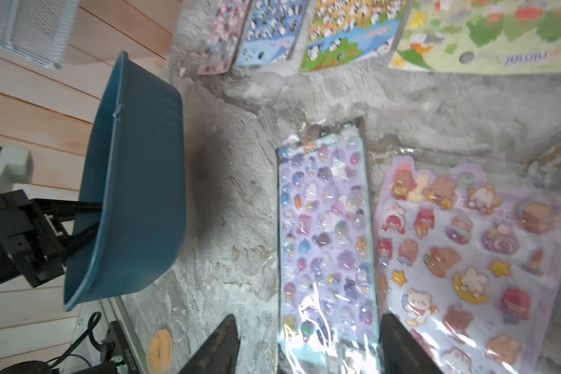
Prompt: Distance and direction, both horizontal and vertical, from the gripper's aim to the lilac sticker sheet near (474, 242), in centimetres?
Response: Correction is 9.3 cm right and 0.8 cm up.

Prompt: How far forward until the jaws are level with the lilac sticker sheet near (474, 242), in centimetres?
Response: Still 4.5 cm.

